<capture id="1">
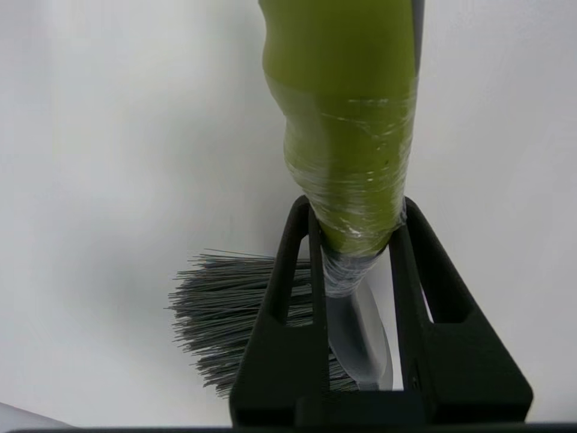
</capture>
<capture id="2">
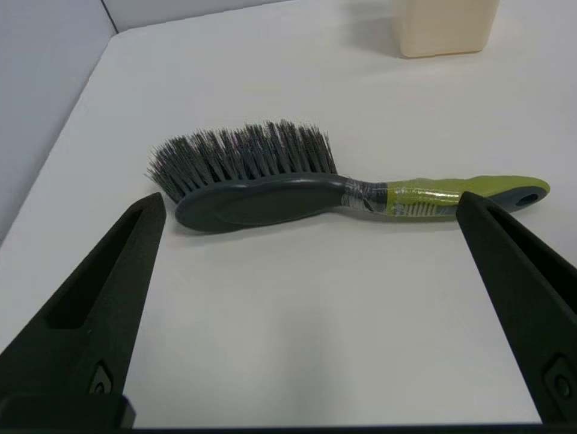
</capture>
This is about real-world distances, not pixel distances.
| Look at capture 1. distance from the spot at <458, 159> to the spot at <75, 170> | 22 cm |
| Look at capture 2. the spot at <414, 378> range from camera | 22 cm |
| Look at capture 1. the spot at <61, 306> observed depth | 31 cm |
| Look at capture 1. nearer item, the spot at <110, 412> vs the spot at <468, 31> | the spot at <468, 31> |
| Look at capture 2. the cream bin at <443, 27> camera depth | 40 cm |
